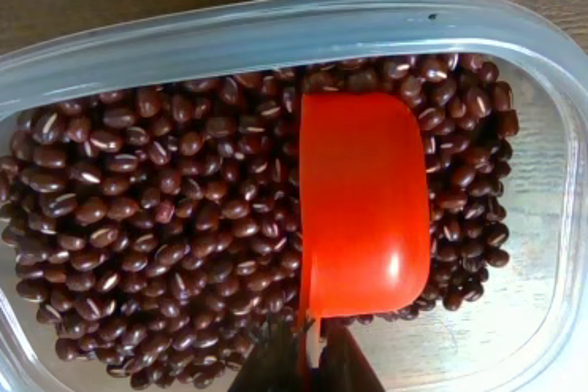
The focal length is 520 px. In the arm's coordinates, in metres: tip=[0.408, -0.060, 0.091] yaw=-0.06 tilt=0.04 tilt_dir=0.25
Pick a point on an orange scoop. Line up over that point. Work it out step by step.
Orange scoop: at (362, 176)
Going straight down, the gripper lands at: (309, 281)
Offset right in the picture ≈ 0.012 m
Offset up in the picture ≈ 0.021 m
Picture right, in the arm's axes = (cos(yaw), sin(yaw)) = (cos(-0.06), sin(-0.06)) = (0.998, -0.060)
Picture up, in the arm's axes = (-sin(yaw), cos(yaw)) = (0.060, 0.998)
Move = offset right × picture right + offset up × picture up = 0.012 × (0.998, -0.060) + 0.021 × (0.060, 0.998) = (0.013, 0.020) m
Goal = tip + move = (0.408, -0.060) + (0.013, 0.020) = (0.421, -0.040) m
Length of the move = √(0.013² + 0.020²) = 0.024 m
Lined up before moving (within 0.02 m)? 0.024 ≥ 0.02, so no
